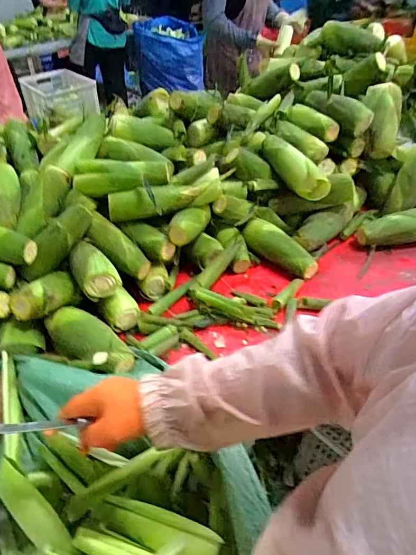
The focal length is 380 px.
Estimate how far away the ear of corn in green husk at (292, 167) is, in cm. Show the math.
Opposite edges: (266, 137), (322, 198)
True size ≈ 20.1 cm
Apparent size = √((322 - 266)² + (198 - 137)²) = 83 px
Depth = focal length × true size / apparent size = 380 × 20.1 / 83 = 92.0 cm
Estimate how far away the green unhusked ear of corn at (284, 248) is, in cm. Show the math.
Opposite edges: (245, 226), (315, 273)
True size ≈ 19.7 cm
Apparent size = √((315 - 245)² + (273 - 226)²) = 84 px
Depth = focal length × true size / apparent size = 380 × 19.7 / 84 = 89.1 cm
